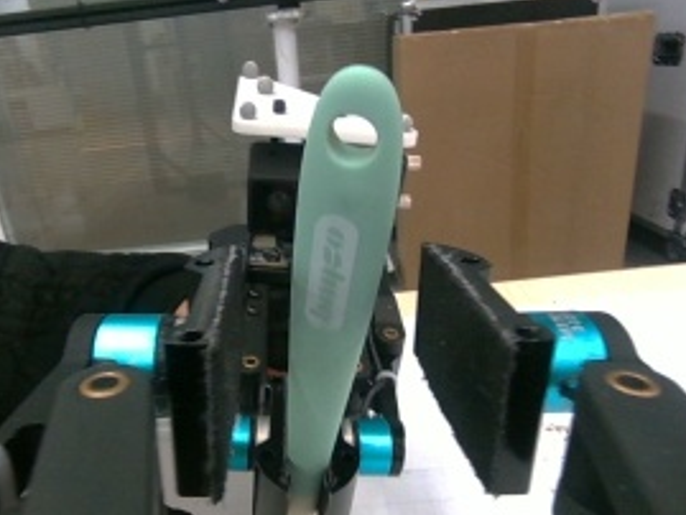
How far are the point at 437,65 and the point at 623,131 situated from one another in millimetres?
676

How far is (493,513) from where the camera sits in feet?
1.021

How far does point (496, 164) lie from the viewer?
1859mm

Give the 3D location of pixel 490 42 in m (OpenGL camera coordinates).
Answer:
(0.438, 0.648, -1.741)

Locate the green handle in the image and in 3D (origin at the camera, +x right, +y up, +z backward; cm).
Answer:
[335,258], at (-0.2, 0.0, -11.6)

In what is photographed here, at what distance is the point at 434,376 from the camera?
0.120 meters

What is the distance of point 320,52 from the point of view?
2.184m

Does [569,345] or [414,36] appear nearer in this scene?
[569,345]

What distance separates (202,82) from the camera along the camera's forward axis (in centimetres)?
223.4

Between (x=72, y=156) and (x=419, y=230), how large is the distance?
4.732ft

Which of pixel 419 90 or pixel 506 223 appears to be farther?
pixel 506 223

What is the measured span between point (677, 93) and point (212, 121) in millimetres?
1752

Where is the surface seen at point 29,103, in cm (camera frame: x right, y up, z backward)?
(-124.9, 61.9, -208.3)

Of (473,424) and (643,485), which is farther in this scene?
(473,424)

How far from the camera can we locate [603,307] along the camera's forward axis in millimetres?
536

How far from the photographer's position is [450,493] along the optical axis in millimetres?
326

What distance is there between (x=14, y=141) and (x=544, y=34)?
1979 mm

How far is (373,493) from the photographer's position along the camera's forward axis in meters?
0.328
